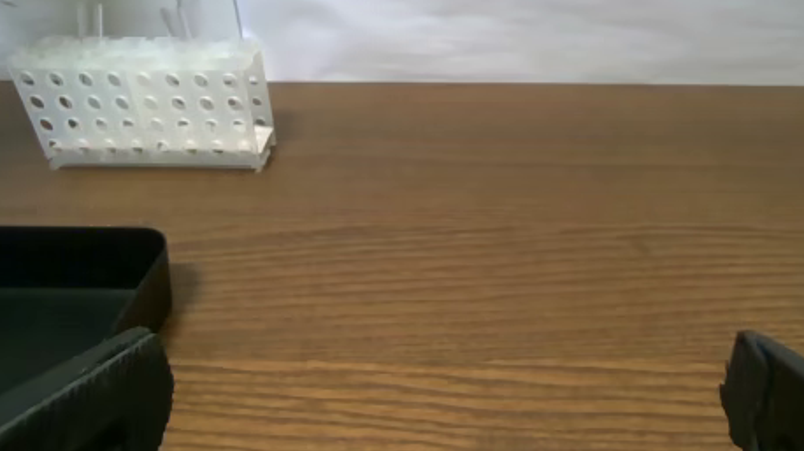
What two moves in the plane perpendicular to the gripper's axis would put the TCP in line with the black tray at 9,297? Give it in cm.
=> The gripper should go 26.6 cm to the left and 14.6 cm down.
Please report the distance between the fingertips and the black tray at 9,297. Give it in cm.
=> The gap is 36.0 cm.
